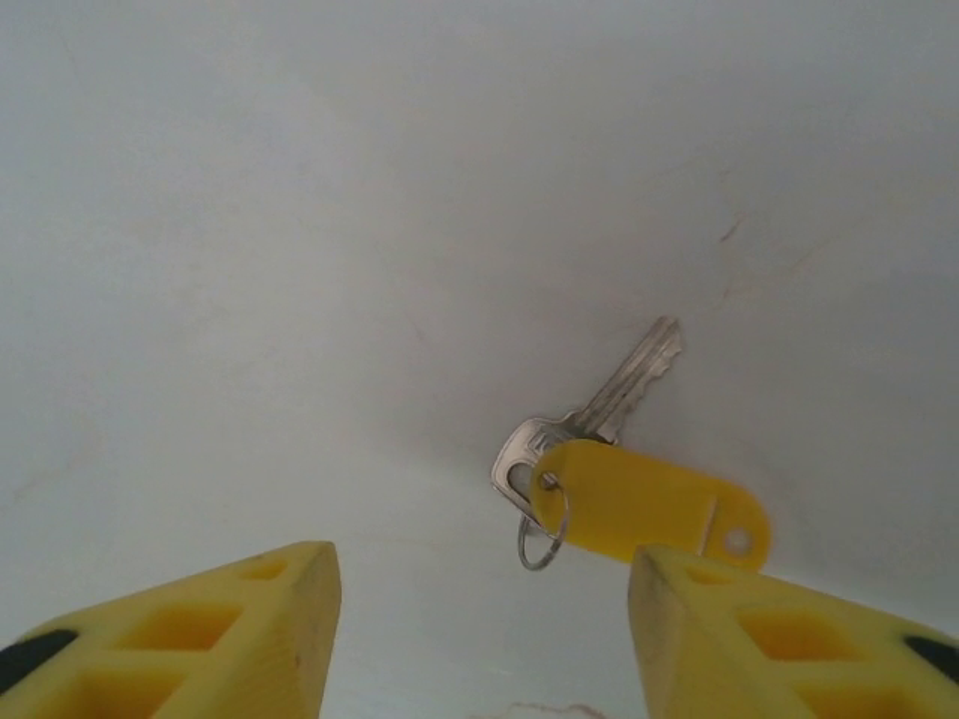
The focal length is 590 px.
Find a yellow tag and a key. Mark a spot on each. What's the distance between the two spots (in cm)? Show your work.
Yellow tag: at (631, 501), depth ≈ 12.2 cm
Key: at (601, 420), depth ≈ 12.8 cm
Offset in the image plane ≈ 1.7 cm
Depth offset = 12.8 − 12.2 = 0.6 cm
Distance = √(offset in the image plane² + depth offset²) = √(1.7² + 0.6²) = 1.8 cm
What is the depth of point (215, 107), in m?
0.160
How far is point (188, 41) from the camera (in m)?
0.165
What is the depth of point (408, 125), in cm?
14.7
